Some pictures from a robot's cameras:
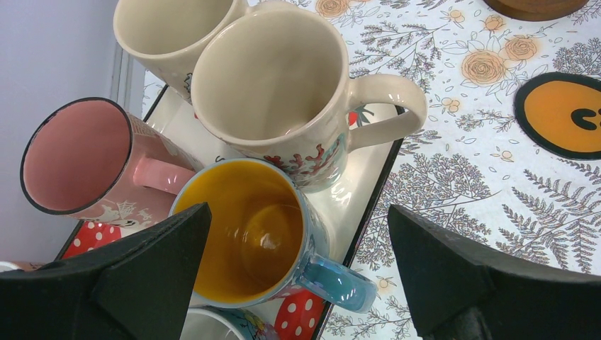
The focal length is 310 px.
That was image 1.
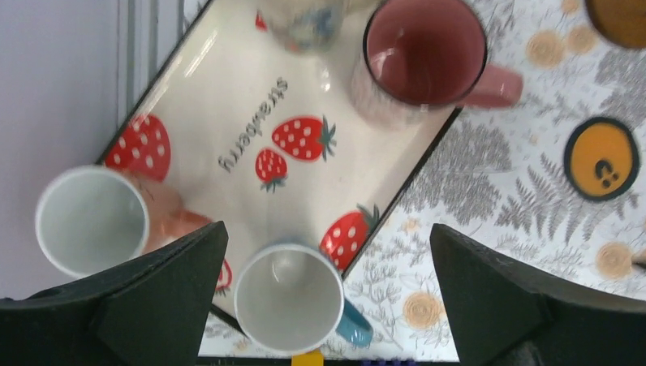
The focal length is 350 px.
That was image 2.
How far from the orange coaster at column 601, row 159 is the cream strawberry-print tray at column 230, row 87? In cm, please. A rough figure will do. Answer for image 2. 40
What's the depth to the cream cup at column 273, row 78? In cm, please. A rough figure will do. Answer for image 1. 23
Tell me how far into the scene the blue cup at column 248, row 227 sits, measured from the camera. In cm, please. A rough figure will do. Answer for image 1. 27
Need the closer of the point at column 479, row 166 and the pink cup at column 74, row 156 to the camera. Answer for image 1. pink cup at column 74, row 156
